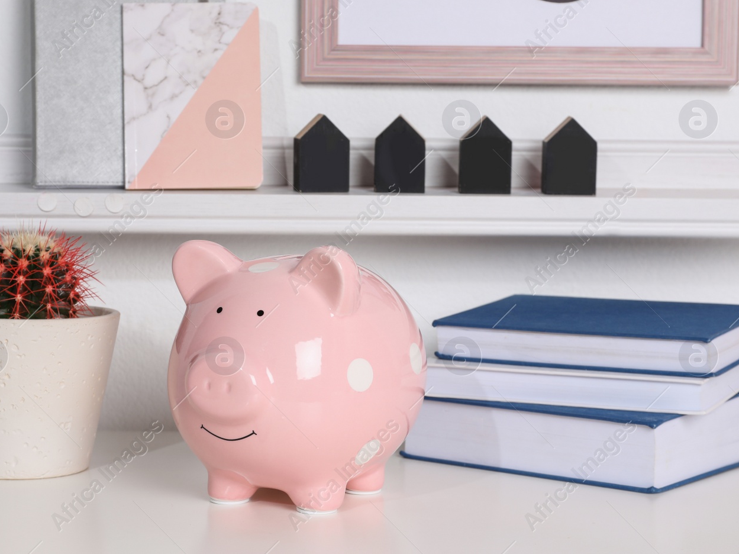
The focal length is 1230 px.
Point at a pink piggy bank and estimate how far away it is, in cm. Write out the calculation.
Pixel: (293, 373)
Edge pixels: (192, 241), (378, 490)
Size in pixels = sqrt((378 - 192)^2 + (490 - 241)^2) = 311 px
Real size ≈ 20.4 cm
Distance = focal length * real size / size in pixels = 1230 * 20.4 / 311 = 80.7 cm
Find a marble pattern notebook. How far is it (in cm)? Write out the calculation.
Pixel: (191, 96)
Edge pixels: (187, 5), (195, 187)
Size in pixels = sqrt((195 - 187)^2 + (187 - 5)^2) = 182 px
Real size ≈ 14.4 cm
Distance = focal length * real size / size in pixels = 1230 * 14.4 / 182 = 97.3 cm
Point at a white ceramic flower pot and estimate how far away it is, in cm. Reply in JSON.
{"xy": [24, 390], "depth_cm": 86.2}
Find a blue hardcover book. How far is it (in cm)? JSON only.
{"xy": [585, 440], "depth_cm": 87.2}
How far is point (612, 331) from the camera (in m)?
0.874
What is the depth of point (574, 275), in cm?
105.0
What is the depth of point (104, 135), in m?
0.973
